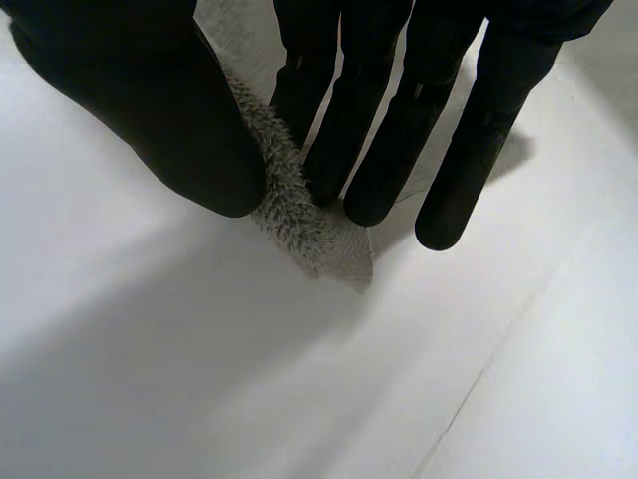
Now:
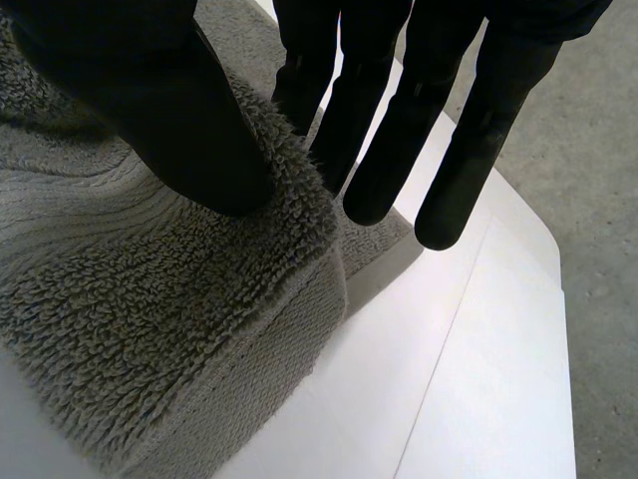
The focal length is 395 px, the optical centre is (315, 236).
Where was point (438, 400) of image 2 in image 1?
[519, 344]
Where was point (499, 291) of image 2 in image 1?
[603, 261]
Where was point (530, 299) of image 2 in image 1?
out of view
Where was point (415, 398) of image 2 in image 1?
[498, 338]
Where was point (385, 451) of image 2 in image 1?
[466, 371]
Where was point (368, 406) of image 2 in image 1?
[456, 335]
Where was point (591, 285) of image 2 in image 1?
out of view
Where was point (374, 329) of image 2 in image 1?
[469, 277]
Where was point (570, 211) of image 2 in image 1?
out of view
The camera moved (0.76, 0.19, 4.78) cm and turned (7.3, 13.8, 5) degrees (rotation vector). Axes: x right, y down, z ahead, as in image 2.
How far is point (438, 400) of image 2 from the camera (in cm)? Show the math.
Match in image 1: (519, 344)
Lens distortion: small
Corrected for the turn = (519, 344) rotated by (-7.3, -13.8, -5) degrees = (425, 374)
Disparity in y = 374 - 400 = -26 px
Pixels from centre = 374 - 236 = 138 px
Depth = (focal length · move down - pixels from centre · move ahead) / disparity = (395 · 0.19 - 138 · 4.78) / (-26) = (75.05 - 659.64) / (-26) = -584.59 / (-26) = 22.5 cm
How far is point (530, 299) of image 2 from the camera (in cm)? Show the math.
Match in image 1: out of view, so can't triangulate
Depth by eye ≈ 36.7 cm
